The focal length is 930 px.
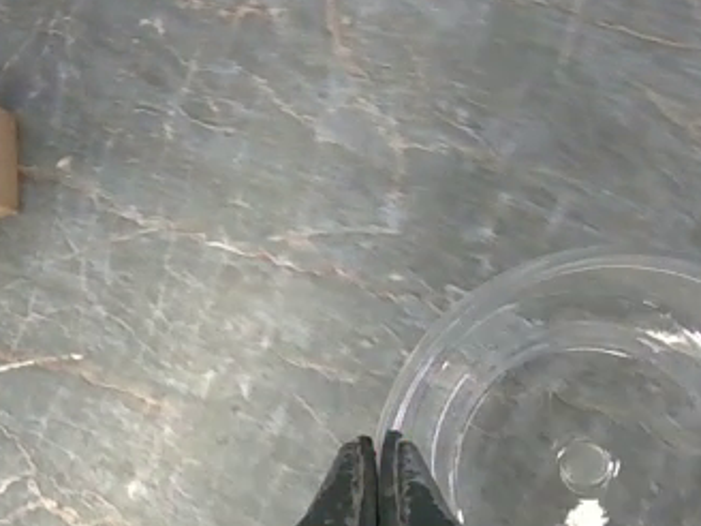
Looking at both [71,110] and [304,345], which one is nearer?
[304,345]

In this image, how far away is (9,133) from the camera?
0.899 feet

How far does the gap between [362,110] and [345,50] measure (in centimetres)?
1.8

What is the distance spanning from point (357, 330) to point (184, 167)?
0.226ft

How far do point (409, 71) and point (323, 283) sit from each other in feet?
0.211

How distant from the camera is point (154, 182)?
0.272m

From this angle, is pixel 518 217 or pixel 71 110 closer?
pixel 518 217

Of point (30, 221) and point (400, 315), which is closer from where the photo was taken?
point (400, 315)

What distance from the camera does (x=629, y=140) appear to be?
0.253 metres

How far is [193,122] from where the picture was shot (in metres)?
0.273

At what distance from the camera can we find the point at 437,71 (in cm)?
26.4

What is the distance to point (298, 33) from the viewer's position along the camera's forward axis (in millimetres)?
272

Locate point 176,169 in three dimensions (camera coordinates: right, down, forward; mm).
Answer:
(-49, -26, 271)

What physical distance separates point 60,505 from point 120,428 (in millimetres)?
28

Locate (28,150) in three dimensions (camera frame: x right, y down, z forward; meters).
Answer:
(-0.094, -0.032, 0.279)

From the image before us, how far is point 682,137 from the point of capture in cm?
25.1

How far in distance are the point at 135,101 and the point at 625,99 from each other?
0.139m

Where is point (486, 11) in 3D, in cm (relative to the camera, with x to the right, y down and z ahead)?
(3.8, -7.0, 26.5)

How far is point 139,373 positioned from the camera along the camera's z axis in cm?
26.3

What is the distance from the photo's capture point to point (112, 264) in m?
0.270
